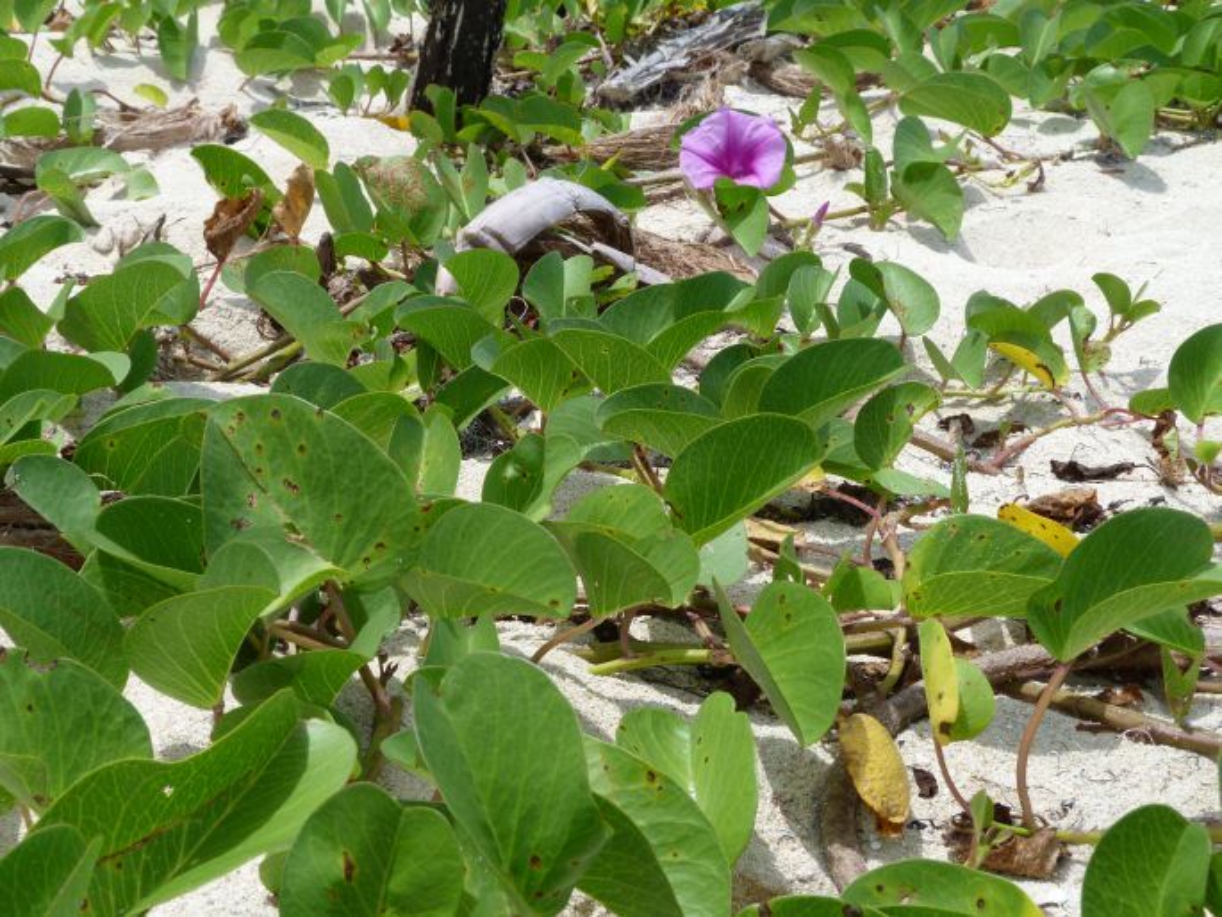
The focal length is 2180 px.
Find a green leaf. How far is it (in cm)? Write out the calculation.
Location: (204, 805)
Edge pixels: (36, 834), (350, 737)
Span in pixels = sqrt((350 - 36)**2 + (834 - 737)**2) = 329 px
Physical span ~ 9.0 cm
Depth = focal length * physical span / span in pixels = 2180 * 9.0 / 329 = 59.6 cm
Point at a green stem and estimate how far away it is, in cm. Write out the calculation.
Location: (1030, 741)
Edge pixels: (1023, 825), (1062, 662)
Span in pixels = sqrt((1062 - 1023)**2 + (825 - 662)**2) = 168 px
Physical span ~ 5.6 cm
Depth = focal length * physical span / span in pixels = 2180 * 5.6 / 168 = 72.7 cm
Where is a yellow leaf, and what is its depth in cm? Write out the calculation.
Location: (939, 678)
Edge pixels: (932, 618), (946, 744)
Span in pixels = sqrt((946 - 932)**2 + (744 - 618)**2) = 127 px
Physical span ~ 4.2 cm
Depth = focal length * physical span / span in pixels = 2180 * 4.2 / 127 = 72.1 cm
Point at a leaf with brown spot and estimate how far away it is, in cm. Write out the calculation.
Location: (876, 771)
Edge pixels: (855, 714), (899, 834)
Span in pixels = sqrt((899 - 855)**2 + (834 - 714)**2) = 128 px
Physical span ~ 4.3 cm
Depth = focal length * physical span / span in pixels = 2180 * 4.3 / 128 = 73.2 cm
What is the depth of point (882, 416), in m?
0.866
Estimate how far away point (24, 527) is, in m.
0.842
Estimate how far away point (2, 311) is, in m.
0.944
